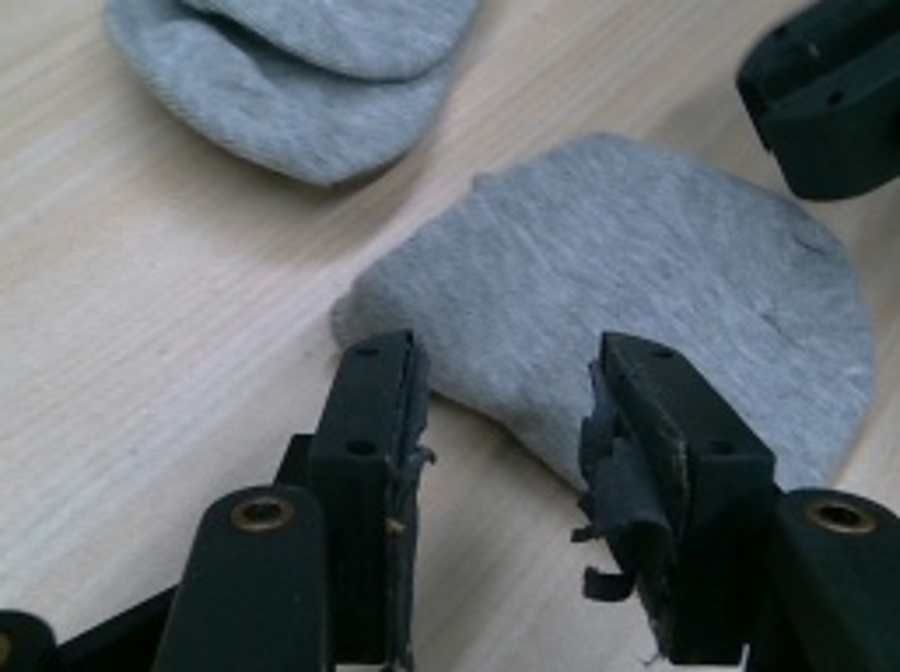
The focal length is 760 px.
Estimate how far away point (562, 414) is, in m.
0.110
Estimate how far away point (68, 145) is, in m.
0.152
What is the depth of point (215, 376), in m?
0.133
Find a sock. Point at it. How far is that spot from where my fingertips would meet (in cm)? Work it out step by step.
Where the fingertips would meet: at (513, 404), depth ≈ 11.2 cm
Sock: at (611, 239), depth ≈ 13.8 cm
Forward = object depth − fingertip depth = 13.8 − 11.2 = 2.6 cm
Right of the fingertips ≈ 2.0 cm
Down from the fingertips ≈ -2.8 cm
Total distance = √(forward² + right² + down²) = √(2.6² + 2.0² + (-2.8)²) = 4.3 cm
